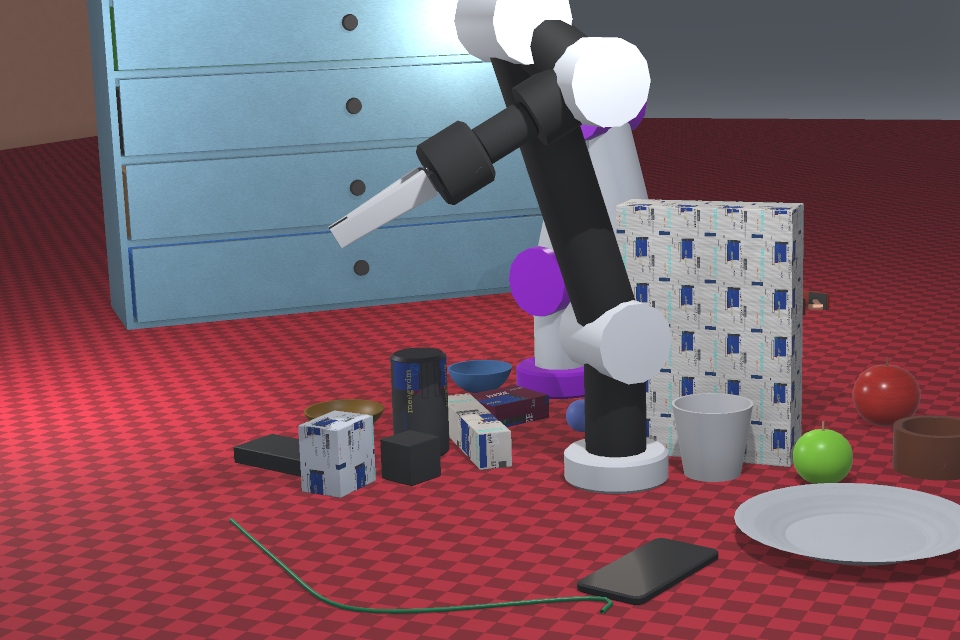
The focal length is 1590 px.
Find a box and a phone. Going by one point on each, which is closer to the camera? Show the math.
Box: pixel (479, 433), depth ≈ 181.5 cm
Phone: pixel (647, 571), depth ≈ 146.9 cm
Compare the depths: 146.9 < 181.5
Closer to the camera: phone
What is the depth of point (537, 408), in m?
2.020
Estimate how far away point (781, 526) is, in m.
1.585
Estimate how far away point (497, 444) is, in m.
1.821
